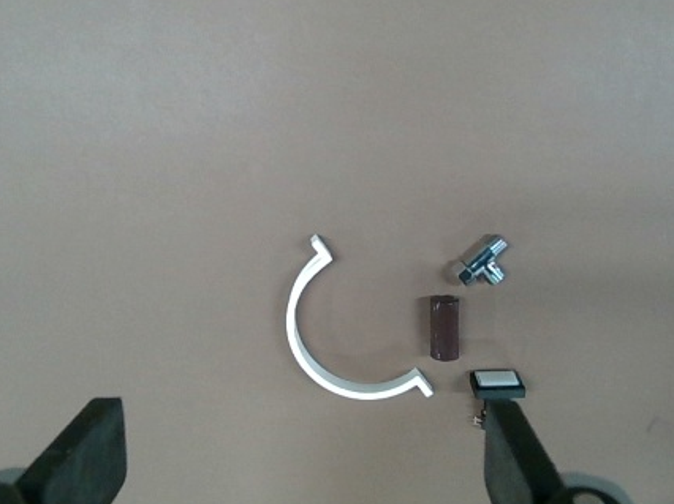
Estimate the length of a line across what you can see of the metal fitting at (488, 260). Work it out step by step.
Physical size ≈ 5.8 cm
Edge pixels: (466, 284), (507, 242)
Size in pixels = √((507 − 466)² + (284 − 242)²) = 59 px
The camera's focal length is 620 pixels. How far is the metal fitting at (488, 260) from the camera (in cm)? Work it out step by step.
Distance = focal length × physical size ÷ size in pixels = 620 × 5.8 ÷ 59 = 60.9 cm
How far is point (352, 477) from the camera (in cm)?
65.3
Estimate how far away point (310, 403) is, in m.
0.642
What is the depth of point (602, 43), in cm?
59.9
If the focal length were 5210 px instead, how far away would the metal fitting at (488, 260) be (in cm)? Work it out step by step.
Distance = focal length × physical size ÷ size in pixels = 5210 × 5.8 ÷ 59 = 512.2 cm
